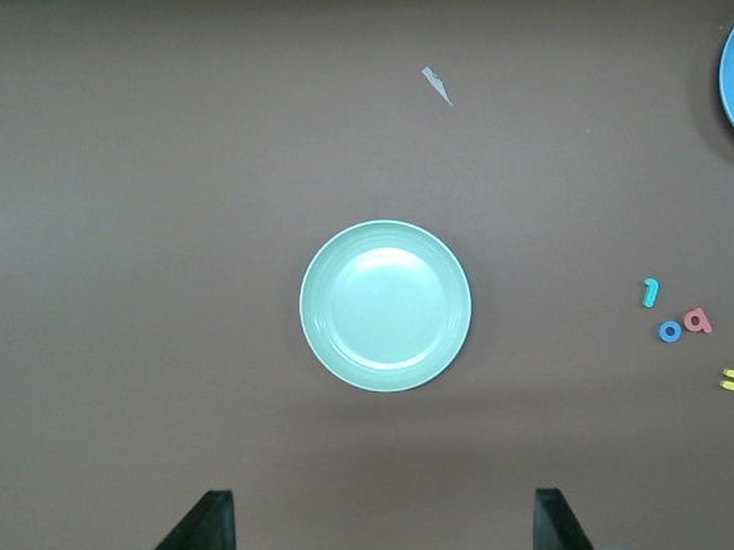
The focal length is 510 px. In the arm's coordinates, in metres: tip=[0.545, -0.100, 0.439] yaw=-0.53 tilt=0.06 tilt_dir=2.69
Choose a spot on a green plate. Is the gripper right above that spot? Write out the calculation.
Green plate: at (385, 301)
Going straight down, the gripper lands at: (431, 326)
Gap right in the image ≈ -0.054 m
Gap up in the image ≈ 0.030 m
Image right, in the arm's axes = (cos(yaw), sin(yaw)) = (cos(-0.53), sin(-0.53)) = (0.863, -0.506)
Image up, in the arm's axes = (-sin(yaw), cos(yaw)) = (0.506, 0.863)
Move = gap right · image right + gap up · image up = -0.054 · (0.863, -0.506) + 0.030 · (0.506, 0.863) = (-0.031, 0.053) m
Goal = tip + move = (0.545, -0.100) + (-0.031, 0.053) = (0.514, -0.047) m
Length of the move = √((-0.031)² + 0.053²) = 0.061 m
Lined up (within 0.02 m)? 0.061 ≥ 0.02, so no
